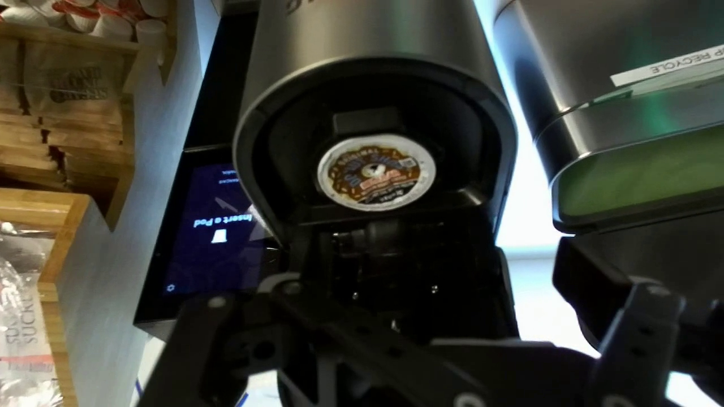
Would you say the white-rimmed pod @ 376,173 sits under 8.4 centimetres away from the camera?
no

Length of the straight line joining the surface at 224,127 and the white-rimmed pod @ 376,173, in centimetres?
16.2 centimetres or so.

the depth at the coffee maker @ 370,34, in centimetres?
13.8 centimetres, roughly.

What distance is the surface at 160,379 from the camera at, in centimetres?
Around 8.2 centimetres.

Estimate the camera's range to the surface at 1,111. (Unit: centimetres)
Around 28.8 centimetres.

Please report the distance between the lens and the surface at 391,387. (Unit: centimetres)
7.6 centimetres, roughly.

